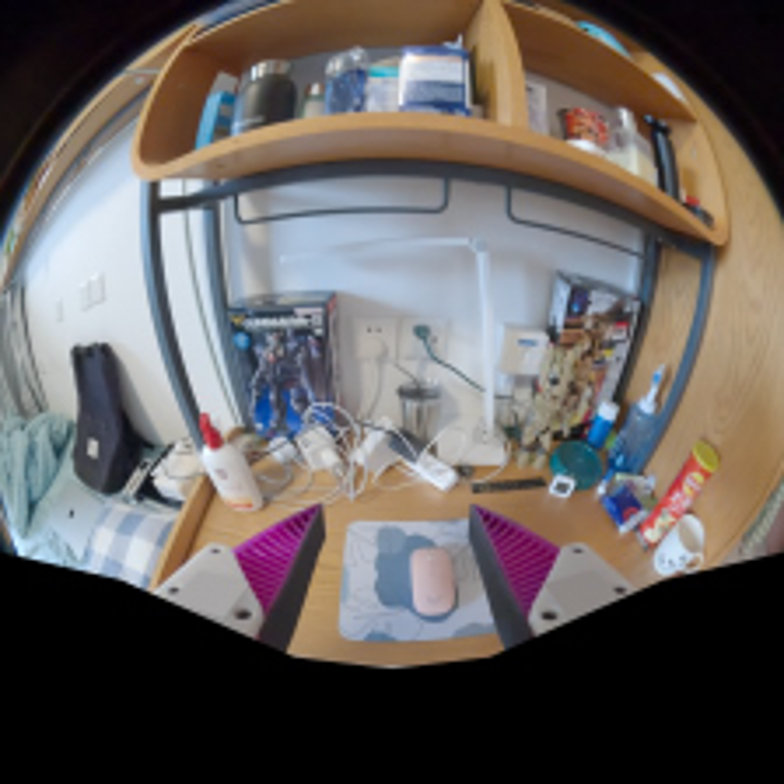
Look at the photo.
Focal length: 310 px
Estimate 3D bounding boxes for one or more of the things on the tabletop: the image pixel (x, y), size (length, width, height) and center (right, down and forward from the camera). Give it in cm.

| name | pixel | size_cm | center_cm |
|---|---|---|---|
| white bottle with red cap | [236, 481] | [7.9, 3.3, 17.0] | [-26.2, 14.4, 44.8] |
| white power strip | [425, 467] | [8.7, 3.3, 4.6] | [7.6, 15.6, 54.1] |

